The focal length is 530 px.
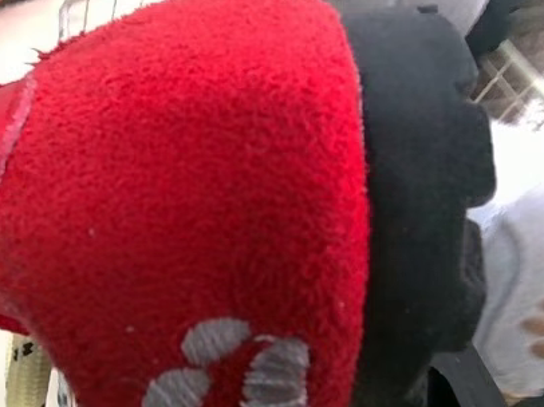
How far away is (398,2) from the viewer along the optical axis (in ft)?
0.490

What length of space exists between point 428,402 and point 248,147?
0.154 feet

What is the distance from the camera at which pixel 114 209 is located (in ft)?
0.181

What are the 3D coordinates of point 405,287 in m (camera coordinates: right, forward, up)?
(0.016, 0.064, -0.010)

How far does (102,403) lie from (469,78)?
0.060 meters

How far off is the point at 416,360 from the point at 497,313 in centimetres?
4.9

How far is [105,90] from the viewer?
5.7 centimetres

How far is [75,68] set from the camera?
0.060 m

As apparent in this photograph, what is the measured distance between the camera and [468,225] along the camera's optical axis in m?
0.068

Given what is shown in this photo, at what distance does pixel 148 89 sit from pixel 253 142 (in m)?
0.013

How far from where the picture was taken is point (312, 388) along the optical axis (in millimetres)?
61

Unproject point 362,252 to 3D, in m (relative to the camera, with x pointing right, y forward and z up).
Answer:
(0.010, 0.059, -0.005)

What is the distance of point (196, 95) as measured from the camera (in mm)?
56

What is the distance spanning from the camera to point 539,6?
18.2 cm

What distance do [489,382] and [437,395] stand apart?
1.0 cm

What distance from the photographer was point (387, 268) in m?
0.064

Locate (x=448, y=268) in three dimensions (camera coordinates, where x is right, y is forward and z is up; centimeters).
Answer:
(2.1, 6.4, -0.8)
